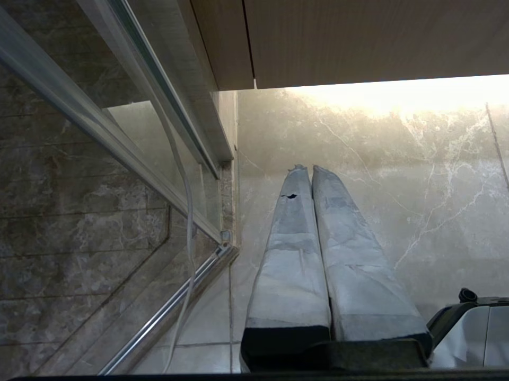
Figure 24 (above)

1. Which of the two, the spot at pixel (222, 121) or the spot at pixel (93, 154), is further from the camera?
the spot at pixel (93, 154)
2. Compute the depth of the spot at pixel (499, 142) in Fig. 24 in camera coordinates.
0.707 m
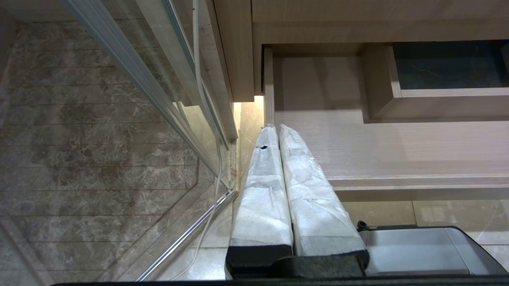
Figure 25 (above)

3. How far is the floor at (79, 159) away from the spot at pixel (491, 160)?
1.214 m
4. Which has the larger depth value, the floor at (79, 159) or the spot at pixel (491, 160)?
the floor at (79, 159)
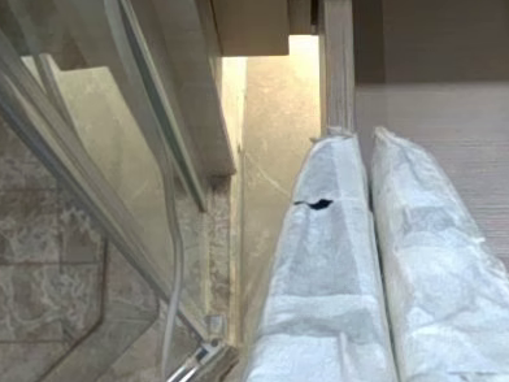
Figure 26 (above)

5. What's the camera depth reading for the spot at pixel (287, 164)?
0.922 m
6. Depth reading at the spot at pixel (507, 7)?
0.669 m
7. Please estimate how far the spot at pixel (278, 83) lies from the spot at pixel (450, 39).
0.316 m
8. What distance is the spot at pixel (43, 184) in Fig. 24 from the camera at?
0.750 m
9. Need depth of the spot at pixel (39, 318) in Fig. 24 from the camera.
0.653 m
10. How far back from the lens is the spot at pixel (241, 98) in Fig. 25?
0.710 m
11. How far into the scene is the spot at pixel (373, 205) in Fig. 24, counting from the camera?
0.693 m
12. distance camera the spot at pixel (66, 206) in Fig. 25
0.833 m
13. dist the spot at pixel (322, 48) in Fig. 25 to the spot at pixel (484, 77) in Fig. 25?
0.478 m
